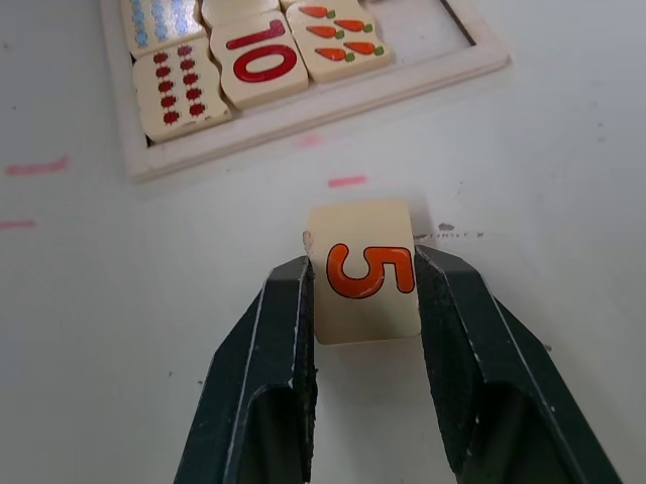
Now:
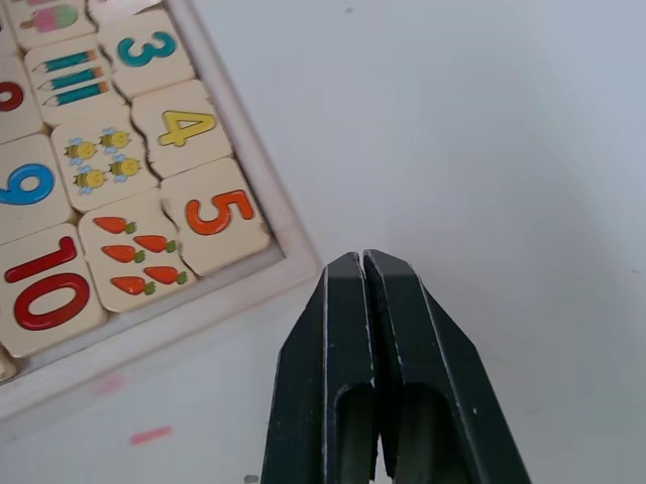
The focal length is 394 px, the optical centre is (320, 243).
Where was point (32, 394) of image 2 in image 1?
[246, 133]
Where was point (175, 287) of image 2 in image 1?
[372, 58]
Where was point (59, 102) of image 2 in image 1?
out of view
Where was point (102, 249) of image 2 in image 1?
[306, 28]
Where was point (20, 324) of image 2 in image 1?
[239, 77]
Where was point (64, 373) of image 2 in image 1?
[272, 120]
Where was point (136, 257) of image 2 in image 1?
[337, 35]
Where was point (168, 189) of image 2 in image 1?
out of view
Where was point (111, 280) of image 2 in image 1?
[315, 50]
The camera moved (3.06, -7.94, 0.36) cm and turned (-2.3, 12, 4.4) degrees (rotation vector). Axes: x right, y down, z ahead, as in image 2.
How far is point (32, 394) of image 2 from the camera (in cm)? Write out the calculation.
In image 1: (246, 133)
Lens distortion: small
With the camera's turn undone = (246, 133) rotated by (2.3, -12, -4.4) degrees = (144, 117)
Shift in y = 117 − 394 = -277 px
Pixels from centre = 117 − 243 = -126 px
Depth = (focal length × move down − pixels from centre × move ahead) / shift = (394 × (-7.94) − (-126) × 0.36) / (-277) = (-3128.36 − (-45.36)) / (-277) = -3083 / (-277) = 11.1 cm
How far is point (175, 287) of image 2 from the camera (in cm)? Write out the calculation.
In image 1: (372, 58)
Lens distortion: small
With the camera's turn undone = (372, 58) rotated by (2.3, -12, -4.4) degrees = (274, 38)
Shift in y = 38 − 287 = -249 px
Pixels from centre = 38 − 243 = -205 px
Depth = (focal length × move down − pixels from centre × move ahead) / shift = (394 × (-7.94) − (-205) × 0.36) / (-249) = (-3128.36 − (-73.8)) / (-249) = -3054.56 / (-249) = 12.3 cm
